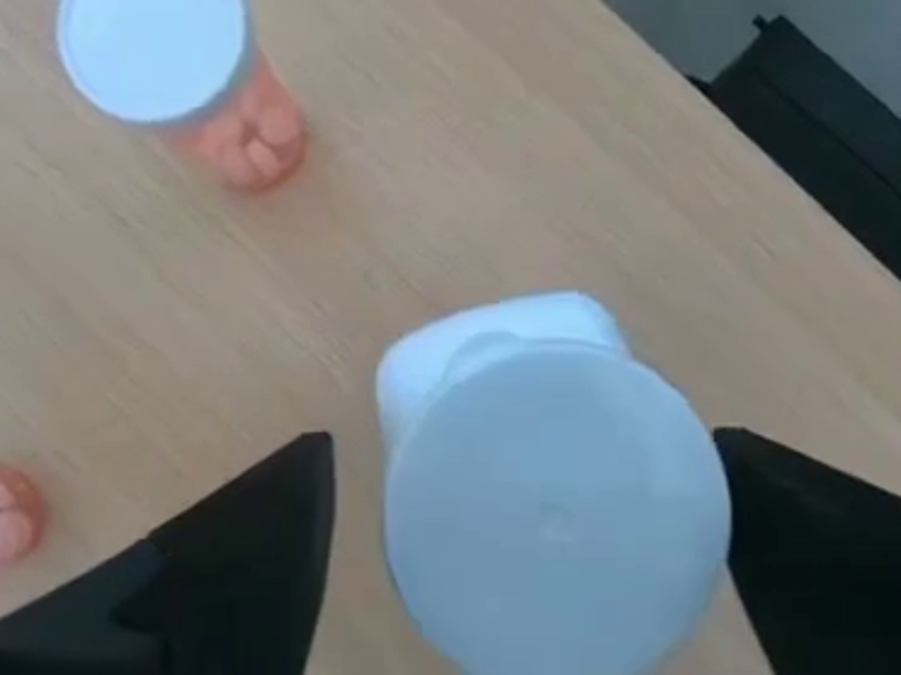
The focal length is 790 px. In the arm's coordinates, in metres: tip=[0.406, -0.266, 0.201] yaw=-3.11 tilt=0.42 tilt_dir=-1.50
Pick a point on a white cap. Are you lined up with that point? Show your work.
White cap: at (557, 515)
Where the gripper would land: (533, 466)
Offset right in the picture ≈ 0.001 m
Offset up in the picture ≈ -0.003 m
Picture right, in the arm's axes = (cos(yaw), sin(yaw)) = (cos(-3.11), sin(-3.11)) = (-1.000, -0.032)
Picture up, in the arm's axes = (-sin(yaw), cos(yaw)) = (0.032, -1.000)
Move = offset right * picture right + offset up * picture up = 0.001 * (-1.000, -0.032) + (-0.003) * (0.032, -1.000) = (-0.001, 0.003) m
Target = tip + move = (0.406, -0.266) + (-0.001, 0.003) = (0.405, -0.263) m
Distance to move = sqrt((-0.001)^2 + 0.003^2) = 0.003 m
Lined up (within 0.02 m)? 0.003 < 0.02, so yes
